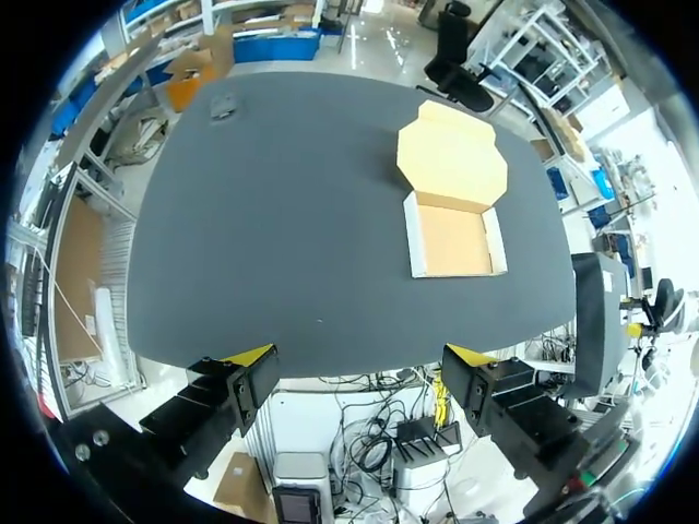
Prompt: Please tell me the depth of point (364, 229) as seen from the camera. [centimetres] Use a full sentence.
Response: Along the camera's viewing axis, point (364, 229) is 37.6 cm out.

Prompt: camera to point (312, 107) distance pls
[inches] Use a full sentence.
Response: The distance between the lens and point (312, 107) is 16.2 in.

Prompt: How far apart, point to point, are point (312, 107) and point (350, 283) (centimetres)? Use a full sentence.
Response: The vector from point (312, 107) to point (350, 283) has a length of 39.6 cm.

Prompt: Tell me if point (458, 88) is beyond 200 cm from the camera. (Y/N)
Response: N.

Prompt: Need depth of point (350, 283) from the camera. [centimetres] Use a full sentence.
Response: Relative to the camera, point (350, 283) sits at a depth of 35.2 cm.

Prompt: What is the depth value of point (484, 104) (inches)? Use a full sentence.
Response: In camera coordinates, point (484, 104) has a depth of 47.8 in.

